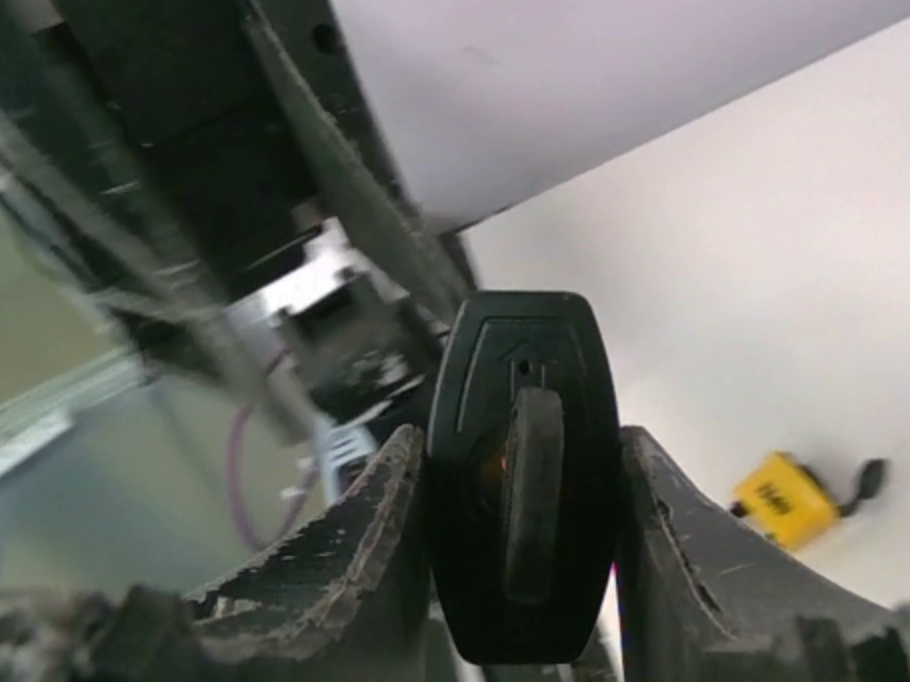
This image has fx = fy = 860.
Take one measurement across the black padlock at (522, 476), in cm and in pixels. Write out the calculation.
Actual size ~ 5.3 cm
Endpoints: (522, 292), (522, 660)
Size in pixels = 660 - 292 = 368 px
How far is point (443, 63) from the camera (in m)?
0.775
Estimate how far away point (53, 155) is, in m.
0.191
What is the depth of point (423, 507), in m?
0.123
